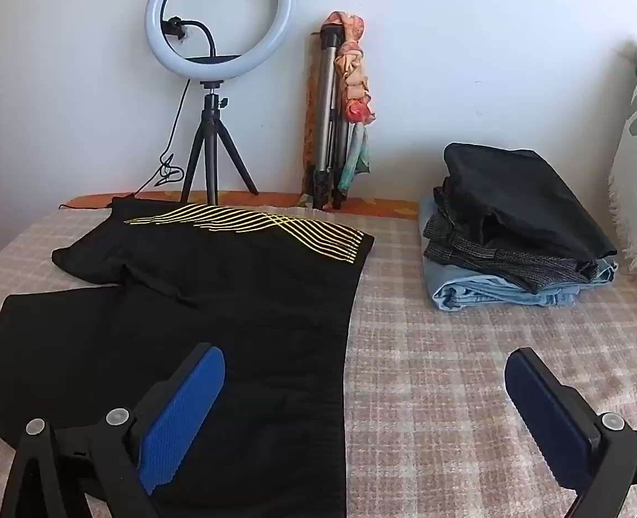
- closest to lens, the folded tripod at (331, 118) or the bare bedspread at (469, 361): The bare bedspread.
- sensor-to-point (261, 136) distance: 57.5 cm.
- camera proximity point (322, 161) vs point (233, 181): Point (322, 161).
- relative depth point (359, 212) wrt point (506, 280): 22.6 cm.
